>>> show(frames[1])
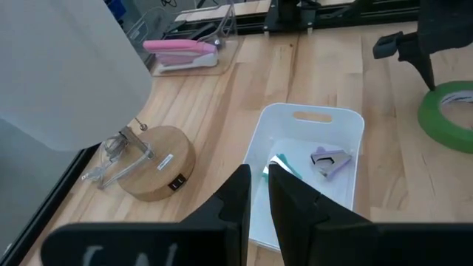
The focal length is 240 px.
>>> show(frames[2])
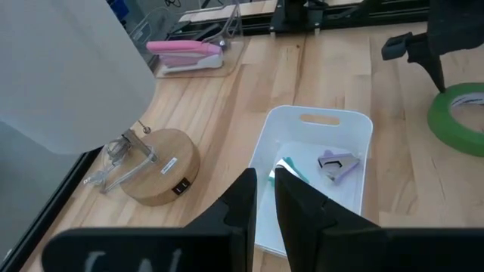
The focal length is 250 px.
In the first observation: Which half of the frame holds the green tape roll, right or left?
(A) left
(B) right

B

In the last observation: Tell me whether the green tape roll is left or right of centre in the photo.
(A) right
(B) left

A

